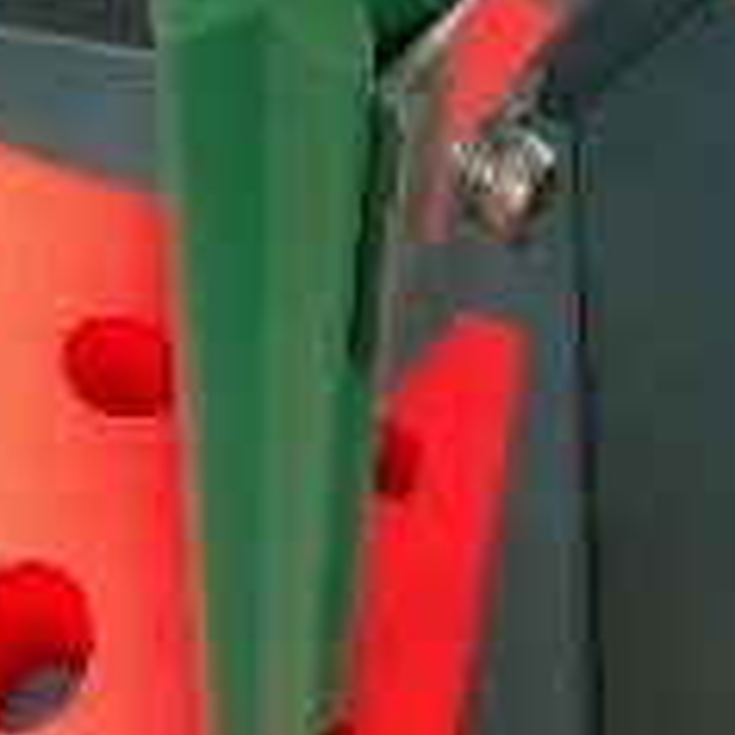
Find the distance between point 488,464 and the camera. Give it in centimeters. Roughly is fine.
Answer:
Around 28 cm.
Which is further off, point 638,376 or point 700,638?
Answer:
Point 638,376 is the more distant one.
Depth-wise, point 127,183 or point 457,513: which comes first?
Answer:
It looks like point 457,513 is nearer.
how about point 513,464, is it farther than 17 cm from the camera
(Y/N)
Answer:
Y
